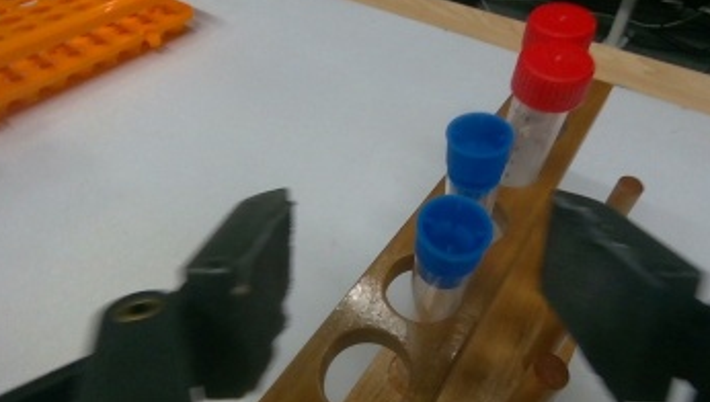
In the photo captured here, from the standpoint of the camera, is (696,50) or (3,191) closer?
(3,191)

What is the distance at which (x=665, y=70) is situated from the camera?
1.247ft

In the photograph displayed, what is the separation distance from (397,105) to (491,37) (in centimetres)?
17.1

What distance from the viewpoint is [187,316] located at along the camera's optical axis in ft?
0.23

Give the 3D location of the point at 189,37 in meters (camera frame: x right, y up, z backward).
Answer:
(-0.150, 0.149, -0.411)

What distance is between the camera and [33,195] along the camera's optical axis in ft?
0.92

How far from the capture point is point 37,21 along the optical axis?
1.104 ft

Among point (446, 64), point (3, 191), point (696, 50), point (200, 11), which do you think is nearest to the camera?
point (3, 191)

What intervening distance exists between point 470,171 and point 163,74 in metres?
0.33

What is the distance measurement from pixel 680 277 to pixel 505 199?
8.6 cm

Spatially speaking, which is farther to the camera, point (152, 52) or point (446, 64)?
point (152, 52)

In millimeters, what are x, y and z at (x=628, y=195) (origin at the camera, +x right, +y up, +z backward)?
(105, 2, -166)

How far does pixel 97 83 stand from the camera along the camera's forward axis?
0.36 m

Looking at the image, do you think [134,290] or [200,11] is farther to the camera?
[200,11]

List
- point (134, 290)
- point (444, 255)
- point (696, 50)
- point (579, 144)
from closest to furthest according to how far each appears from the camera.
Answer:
point (444, 255) < point (579, 144) < point (134, 290) < point (696, 50)

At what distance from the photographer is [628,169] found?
0.27 meters

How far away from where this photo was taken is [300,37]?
1.315 feet

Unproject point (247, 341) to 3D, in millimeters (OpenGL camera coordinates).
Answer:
(-17, -22, -71)

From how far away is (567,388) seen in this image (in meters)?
0.19

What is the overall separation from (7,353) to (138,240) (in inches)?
2.95

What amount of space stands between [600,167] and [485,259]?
0.19 metres

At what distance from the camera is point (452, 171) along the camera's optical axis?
0.11 m

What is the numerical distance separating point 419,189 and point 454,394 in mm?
126
